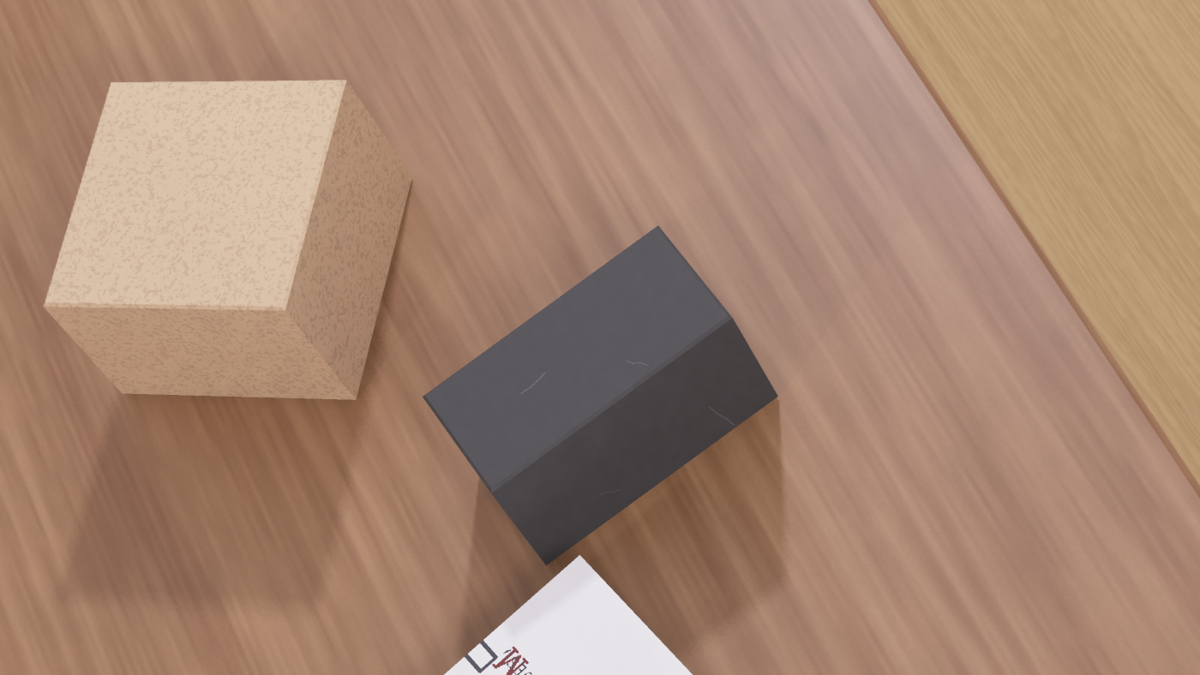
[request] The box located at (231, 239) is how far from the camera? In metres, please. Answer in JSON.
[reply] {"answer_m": 0.922}
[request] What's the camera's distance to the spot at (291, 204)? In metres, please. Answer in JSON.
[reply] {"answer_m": 0.922}
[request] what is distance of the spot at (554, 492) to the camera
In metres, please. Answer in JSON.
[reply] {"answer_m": 0.881}
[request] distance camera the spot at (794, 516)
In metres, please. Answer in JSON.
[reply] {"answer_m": 0.886}
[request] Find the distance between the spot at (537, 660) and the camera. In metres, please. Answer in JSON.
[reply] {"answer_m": 0.866}
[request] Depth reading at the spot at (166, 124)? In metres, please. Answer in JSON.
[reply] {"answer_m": 0.949}
